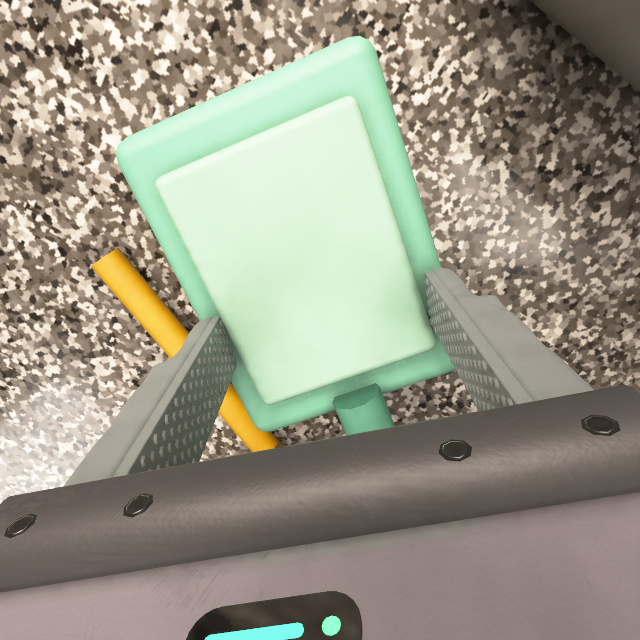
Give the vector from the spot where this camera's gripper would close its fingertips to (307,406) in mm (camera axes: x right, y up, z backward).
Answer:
(-8, -39, -16)

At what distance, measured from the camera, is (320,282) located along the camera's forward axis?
175 millimetres

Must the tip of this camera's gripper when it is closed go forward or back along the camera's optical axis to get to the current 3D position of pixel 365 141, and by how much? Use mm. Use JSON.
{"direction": "back", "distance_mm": 28}

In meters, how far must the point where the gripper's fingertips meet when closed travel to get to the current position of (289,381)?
0.031

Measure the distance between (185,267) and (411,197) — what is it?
0.306 feet

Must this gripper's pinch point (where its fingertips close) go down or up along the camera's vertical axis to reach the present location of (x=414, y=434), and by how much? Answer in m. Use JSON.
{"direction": "down", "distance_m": 0.018}

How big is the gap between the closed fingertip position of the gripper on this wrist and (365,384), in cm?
3.6

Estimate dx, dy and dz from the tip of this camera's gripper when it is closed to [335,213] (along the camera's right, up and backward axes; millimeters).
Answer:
(3, 40, 20)

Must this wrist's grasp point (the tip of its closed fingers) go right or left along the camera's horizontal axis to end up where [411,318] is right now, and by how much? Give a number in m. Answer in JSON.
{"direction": "right", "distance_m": 0.034}

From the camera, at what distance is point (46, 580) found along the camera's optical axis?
2.48 inches

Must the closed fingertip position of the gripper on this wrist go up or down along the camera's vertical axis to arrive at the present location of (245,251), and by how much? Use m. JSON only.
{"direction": "up", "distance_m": 0.026}

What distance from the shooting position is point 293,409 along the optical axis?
202mm

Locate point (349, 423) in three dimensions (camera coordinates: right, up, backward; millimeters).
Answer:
(13, -44, -190)

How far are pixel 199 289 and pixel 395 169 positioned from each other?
90 mm

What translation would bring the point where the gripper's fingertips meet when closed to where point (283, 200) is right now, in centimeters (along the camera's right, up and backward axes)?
(-1.6, 4.4, 2.2)

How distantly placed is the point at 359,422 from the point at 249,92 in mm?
134

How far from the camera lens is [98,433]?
34.1 centimetres

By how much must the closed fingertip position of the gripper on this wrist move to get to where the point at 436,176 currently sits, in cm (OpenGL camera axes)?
(6.7, 8.6, -7.9)

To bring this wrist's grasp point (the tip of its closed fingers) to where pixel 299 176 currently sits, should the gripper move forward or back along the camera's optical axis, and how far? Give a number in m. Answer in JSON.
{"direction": "back", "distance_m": 0.025}

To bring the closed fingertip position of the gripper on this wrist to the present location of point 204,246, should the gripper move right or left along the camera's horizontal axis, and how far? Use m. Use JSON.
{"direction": "left", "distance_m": 0.047}
